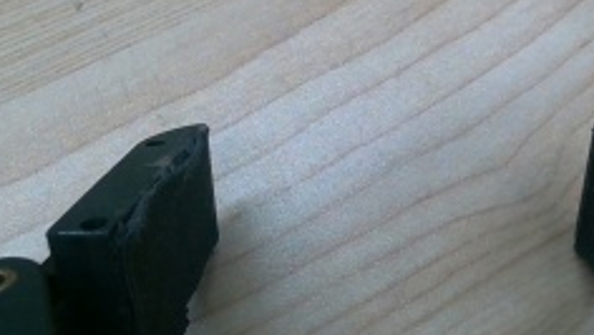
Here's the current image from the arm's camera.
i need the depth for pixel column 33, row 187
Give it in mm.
113 mm

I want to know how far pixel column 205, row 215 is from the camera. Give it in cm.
8.9 cm

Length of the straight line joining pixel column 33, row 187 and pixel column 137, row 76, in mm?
31 mm

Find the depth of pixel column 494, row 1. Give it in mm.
123 mm

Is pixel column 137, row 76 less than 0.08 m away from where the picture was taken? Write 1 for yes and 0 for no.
0

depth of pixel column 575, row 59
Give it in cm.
11.5 cm

